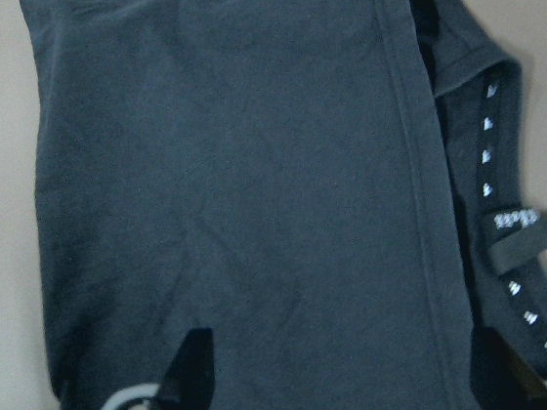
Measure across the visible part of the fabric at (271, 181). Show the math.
True size ≈ 35.7 cm
Edges: (35, 200), (517, 163)
Apparent size = √((517 − 35)² + (200 − 163)²) = 483 px
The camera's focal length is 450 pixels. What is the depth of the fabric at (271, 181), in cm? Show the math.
Distance = focal length × true size ÷ apparent size = 450 × 35.7 ÷ 483 = 33.3 cm
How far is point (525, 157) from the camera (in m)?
0.282
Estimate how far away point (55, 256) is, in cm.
35.2
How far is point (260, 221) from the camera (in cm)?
31.2
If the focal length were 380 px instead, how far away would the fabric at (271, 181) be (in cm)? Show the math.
Distance = focal length × true size ÷ apparent size = 380 × 35.7 ÷ 483 = 28.1 cm
